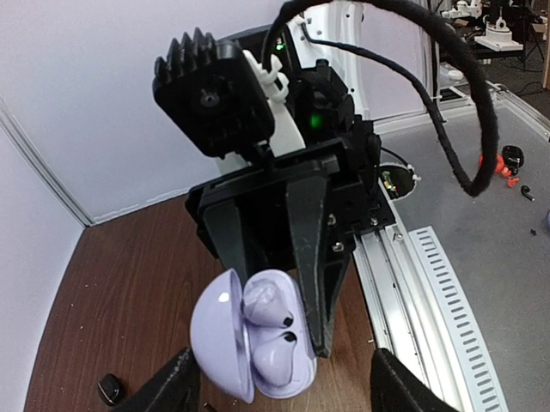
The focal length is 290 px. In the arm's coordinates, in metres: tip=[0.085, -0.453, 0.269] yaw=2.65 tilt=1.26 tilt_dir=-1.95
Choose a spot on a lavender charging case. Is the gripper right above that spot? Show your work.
Lavender charging case: pixel (224, 338)
Going straight down, the gripper lands at: (285, 364)
Offset right in the picture ≈ -0.014 m
Offset up in the picture ≈ 0.004 m
Picture right, in the arm's axes = (cos(yaw), sin(yaw)) = (cos(2.65), sin(2.65)) = (-0.882, 0.472)
Picture up, in the arm's axes = (-sin(yaw), cos(yaw)) = (-0.472, -0.882)
Move = offset right × picture right + offset up × picture up = -0.014 × (-0.882, 0.472) + 0.004 × (-0.472, -0.882) = (0.010, -0.010) m
New position = tip + move = (0.085, -0.453) + (0.010, -0.010) = (0.095, -0.463) m
Distance to move = √(0.010² + (-0.010)²) = 0.014 m
Lined up (within 0.02 m)? 0.014 < 0.02, so yes
